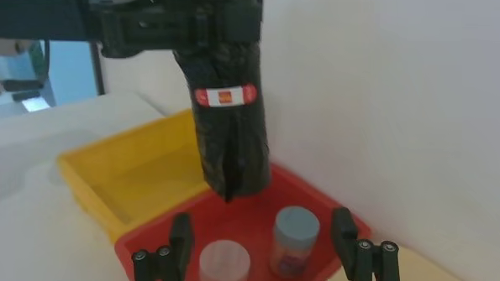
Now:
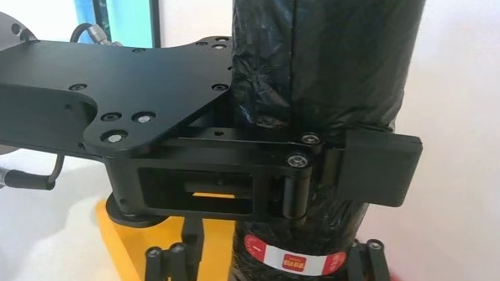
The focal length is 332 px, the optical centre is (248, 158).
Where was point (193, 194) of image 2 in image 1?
[152, 40]
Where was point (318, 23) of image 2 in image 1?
out of view
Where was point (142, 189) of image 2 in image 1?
[125, 33]
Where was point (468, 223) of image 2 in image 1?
[354, 127]
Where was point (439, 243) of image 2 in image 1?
[338, 149]
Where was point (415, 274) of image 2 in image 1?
[326, 179]
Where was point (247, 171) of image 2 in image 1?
[178, 17]
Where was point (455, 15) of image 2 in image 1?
out of view
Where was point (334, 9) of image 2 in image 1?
out of view
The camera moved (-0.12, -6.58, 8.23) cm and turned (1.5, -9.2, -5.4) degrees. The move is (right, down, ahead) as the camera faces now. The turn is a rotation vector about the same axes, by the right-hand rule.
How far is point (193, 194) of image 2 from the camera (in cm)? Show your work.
Same point in image 1: (152, 40)
Lens distortion: small
With the camera's turn undone = (152, 40) rotated by (-1.5, 9.2, 5.4) degrees = (219, 47)
Shift in y = 47 − 194 = -147 px
Pixels from centre = 47 − 158 = -111 px
Depth = (focal length × move down − pixels from centre × move ahead) ÷ shift = (332 × (-6.58) − (-111) × 8.23) ÷ (-147) = (-2184.56 − (-913.53)) ÷ (-147) = -1271.03 ÷ (-147) = 8.6 cm
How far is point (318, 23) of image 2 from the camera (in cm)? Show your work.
Same point in image 1: out of view, so can't triangulate
Depth ≈ 7.7 cm
